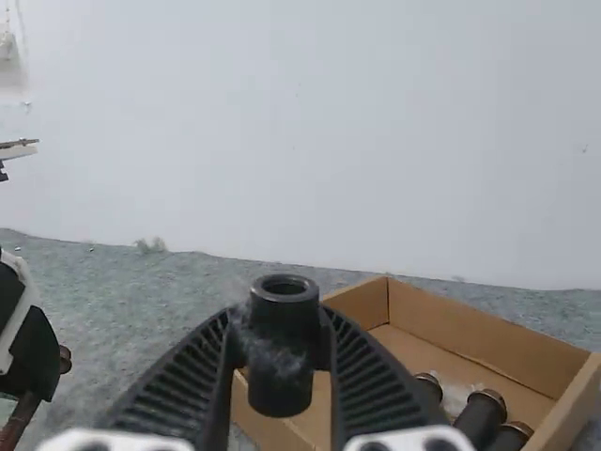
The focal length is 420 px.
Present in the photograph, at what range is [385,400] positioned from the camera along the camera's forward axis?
85 millimetres

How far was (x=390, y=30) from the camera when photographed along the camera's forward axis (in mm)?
371

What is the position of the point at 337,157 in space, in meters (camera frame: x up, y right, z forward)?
(0.068, 0.027, 0.416)

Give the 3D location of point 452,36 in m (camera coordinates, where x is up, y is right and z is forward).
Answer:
(0.159, 0.119, 0.357)

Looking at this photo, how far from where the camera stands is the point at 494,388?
0.841ft

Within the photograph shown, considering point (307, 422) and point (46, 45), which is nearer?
point (307, 422)

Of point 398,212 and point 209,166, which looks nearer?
point 398,212

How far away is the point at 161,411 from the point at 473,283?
37.5cm

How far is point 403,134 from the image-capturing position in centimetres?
39.1

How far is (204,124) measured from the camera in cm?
45.3

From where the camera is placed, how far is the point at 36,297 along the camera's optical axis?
193 millimetres

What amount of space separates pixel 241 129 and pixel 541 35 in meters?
0.280

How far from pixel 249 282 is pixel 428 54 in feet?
0.877

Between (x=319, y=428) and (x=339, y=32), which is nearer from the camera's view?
(x=319, y=428)

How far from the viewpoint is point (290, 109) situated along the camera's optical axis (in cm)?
41.8

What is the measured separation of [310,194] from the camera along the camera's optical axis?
0.436m

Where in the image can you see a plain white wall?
(376, 141)

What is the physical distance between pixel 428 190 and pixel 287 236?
0.155 meters
